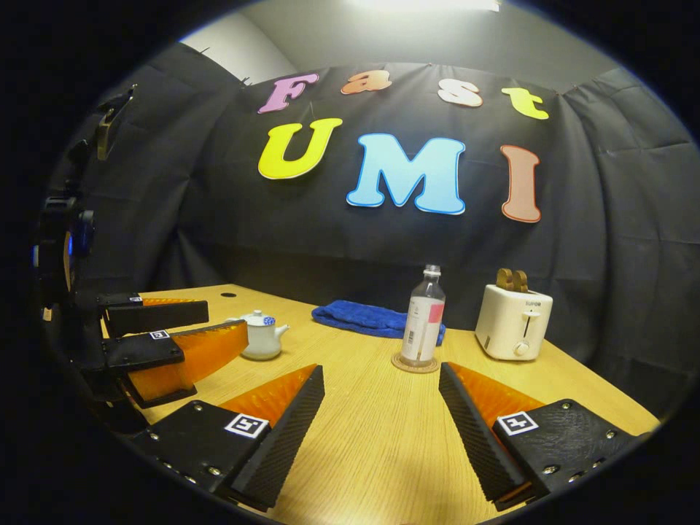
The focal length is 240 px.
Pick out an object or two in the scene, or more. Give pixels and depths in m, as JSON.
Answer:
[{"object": "coaster", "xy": [415, 364], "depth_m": 0.351}, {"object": "toaster", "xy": [513, 321], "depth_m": 0.352}]

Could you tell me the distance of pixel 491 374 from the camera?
314 millimetres

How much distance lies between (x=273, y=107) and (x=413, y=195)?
793mm

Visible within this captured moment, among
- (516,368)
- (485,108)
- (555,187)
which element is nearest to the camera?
(516,368)

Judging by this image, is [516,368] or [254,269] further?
[254,269]

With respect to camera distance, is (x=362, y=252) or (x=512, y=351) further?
(x=362, y=252)

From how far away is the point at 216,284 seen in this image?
821 millimetres

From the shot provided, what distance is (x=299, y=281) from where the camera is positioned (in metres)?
0.77

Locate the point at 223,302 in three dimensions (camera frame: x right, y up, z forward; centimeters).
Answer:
(-39.1, -13.4, 62.3)

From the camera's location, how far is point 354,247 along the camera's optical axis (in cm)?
69.8

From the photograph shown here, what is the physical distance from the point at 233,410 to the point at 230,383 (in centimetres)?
22.3

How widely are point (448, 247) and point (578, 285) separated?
51.9cm

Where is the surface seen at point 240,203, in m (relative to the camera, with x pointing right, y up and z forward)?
(-0.409, 0.247, 0.765)

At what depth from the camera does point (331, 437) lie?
0.572ft

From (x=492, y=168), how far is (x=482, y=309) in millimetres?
517

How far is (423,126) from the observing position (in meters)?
0.66

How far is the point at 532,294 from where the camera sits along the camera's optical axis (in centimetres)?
38.1

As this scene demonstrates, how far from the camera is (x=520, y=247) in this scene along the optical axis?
0.57 meters
